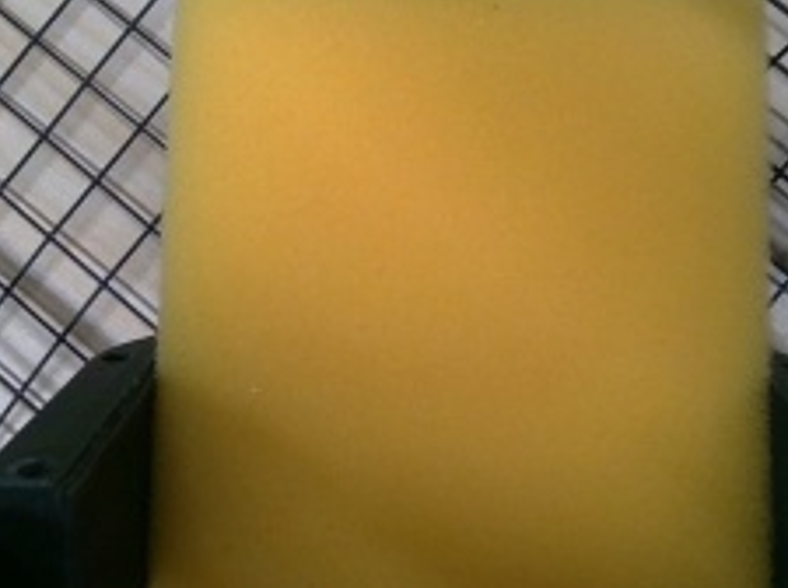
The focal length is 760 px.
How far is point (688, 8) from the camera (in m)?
0.084
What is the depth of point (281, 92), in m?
0.083
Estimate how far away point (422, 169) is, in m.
0.083
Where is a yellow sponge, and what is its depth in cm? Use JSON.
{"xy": [457, 558], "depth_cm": 8.0}
